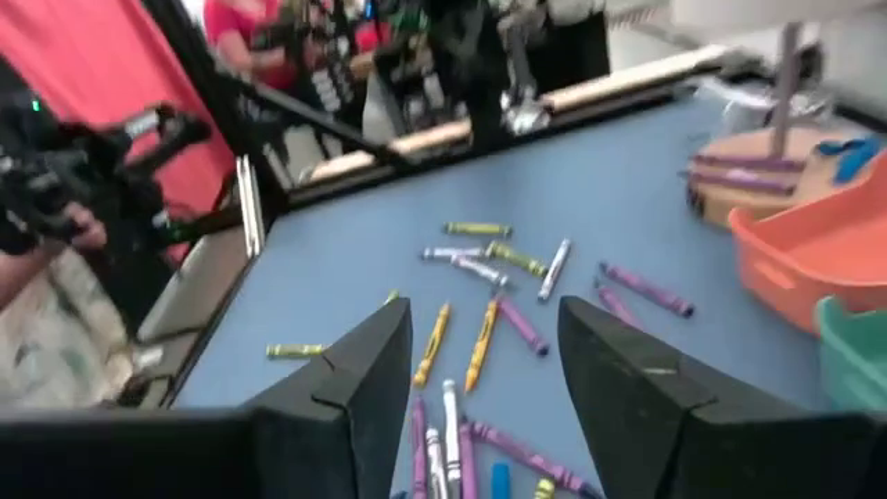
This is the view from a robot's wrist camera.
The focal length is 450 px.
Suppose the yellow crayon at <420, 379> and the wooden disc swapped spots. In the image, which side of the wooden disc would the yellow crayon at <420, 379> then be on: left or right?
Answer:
Right.
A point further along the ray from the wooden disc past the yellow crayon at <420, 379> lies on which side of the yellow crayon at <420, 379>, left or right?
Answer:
Left.
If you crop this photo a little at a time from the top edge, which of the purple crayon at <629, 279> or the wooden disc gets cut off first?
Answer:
The wooden disc.
